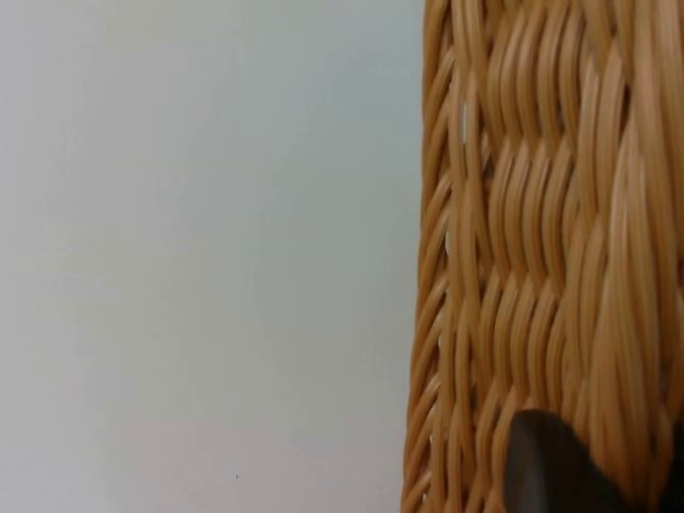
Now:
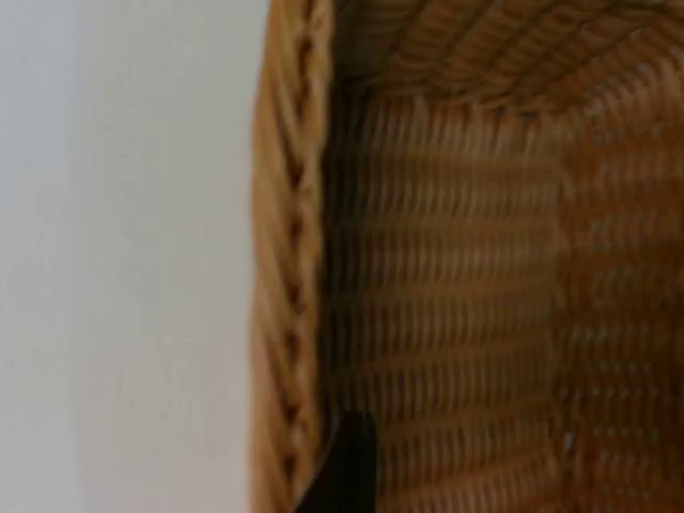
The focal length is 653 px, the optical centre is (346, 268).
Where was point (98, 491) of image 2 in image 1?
out of view
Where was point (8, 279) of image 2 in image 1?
[383, 393]
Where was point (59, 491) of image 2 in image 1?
out of view
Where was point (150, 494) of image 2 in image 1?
out of view
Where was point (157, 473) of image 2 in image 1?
out of view
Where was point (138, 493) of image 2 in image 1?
out of view
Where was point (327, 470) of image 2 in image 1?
on the gripper
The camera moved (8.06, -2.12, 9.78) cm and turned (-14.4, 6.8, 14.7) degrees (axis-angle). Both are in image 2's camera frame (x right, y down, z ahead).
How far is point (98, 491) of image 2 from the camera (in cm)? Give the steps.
In image 1: out of view, so can't triangulate
Estimated depth ≈ 19.6 cm
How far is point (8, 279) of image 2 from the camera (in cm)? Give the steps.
In image 1: (383, 393)
Lens distortion: small
With the camera's turn undone = (383, 393) rotated by (14.4, -6.8, -14.7) degrees = (315, 226)
Disparity in x = 315 − 8 = 307 px
Pixels from centre = 315 − 346 = -31 px
Depth = (focal length × move right − pixels from centre × move ahead) ÷ disparity = (653 × 8.06 − (-31) × 9.78) ÷ 307 = (5263.18 − (-303.18)) ÷ 307 = 5566.36 ÷ 307 = 18.1 cm
